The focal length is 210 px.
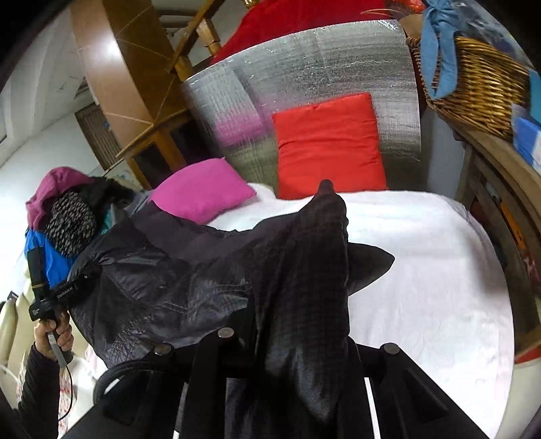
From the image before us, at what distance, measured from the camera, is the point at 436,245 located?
37.1 centimetres

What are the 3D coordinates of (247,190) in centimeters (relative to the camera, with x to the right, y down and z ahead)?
(-7.4, -14.0, 59.4)

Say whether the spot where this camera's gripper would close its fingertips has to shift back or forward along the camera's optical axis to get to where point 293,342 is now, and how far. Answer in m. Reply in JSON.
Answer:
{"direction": "back", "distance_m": 0.058}

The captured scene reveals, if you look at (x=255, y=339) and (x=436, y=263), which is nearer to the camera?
(x=255, y=339)

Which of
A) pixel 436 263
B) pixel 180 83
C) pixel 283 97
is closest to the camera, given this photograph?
pixel 436 263

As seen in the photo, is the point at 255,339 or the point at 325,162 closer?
the point at 255,339

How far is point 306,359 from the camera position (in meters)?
0.064

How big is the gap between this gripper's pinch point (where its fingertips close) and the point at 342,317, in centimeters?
6.0

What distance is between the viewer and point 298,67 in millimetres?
563

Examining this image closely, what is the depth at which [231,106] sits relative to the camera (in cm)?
76.8

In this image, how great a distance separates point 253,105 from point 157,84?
511mm

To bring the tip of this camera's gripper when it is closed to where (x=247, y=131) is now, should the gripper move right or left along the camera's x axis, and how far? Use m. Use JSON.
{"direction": "left", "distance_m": 0.120}

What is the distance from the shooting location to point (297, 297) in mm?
82

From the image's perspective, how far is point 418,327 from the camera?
0.275 metres

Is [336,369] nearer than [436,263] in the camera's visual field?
Yes

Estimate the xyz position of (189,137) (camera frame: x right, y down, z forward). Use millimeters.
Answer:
(-418, -503, 896)

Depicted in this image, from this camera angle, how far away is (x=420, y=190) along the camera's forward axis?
28.60 inches

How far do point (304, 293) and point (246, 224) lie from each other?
0.548 metres

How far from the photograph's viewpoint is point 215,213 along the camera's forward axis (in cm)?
57.3

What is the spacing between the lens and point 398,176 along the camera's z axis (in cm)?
73.9

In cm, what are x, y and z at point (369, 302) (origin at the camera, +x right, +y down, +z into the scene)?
(18.2, 12.1, 35.1)

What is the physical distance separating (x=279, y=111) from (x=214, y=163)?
1.139ft

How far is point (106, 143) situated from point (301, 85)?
4.324 meters

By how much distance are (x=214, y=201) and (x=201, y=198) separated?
4.5 cm

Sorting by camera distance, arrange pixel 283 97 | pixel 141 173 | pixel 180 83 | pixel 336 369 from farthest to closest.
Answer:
pixel 141 173 > pixel 180 83 > pixel 283 97 > pixel 336 369

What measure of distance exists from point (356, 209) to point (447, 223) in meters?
0.267

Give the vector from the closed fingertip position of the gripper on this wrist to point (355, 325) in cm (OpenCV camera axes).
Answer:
(14.7, 12.0, 20.2)
